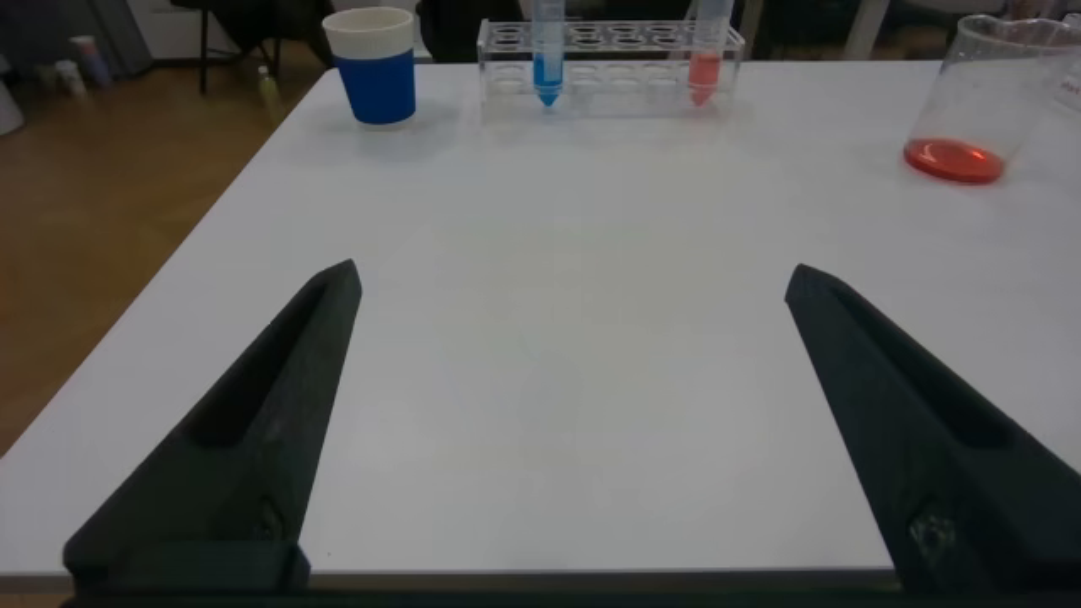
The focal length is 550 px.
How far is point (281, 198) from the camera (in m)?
0.420
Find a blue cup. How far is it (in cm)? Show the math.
Location: (369, 32)
Edges: (338, 67), (412, 65)
Size in the image = √((412 − 338)² + (67 − 65)²) = 74 px
Real size ≈ 6.3 cm
Distance = focal length × real size ÷ size in the image = 550 × 6.3 ÷ 74 = 46.8 cm
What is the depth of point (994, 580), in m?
0.072
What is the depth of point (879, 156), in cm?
46.5
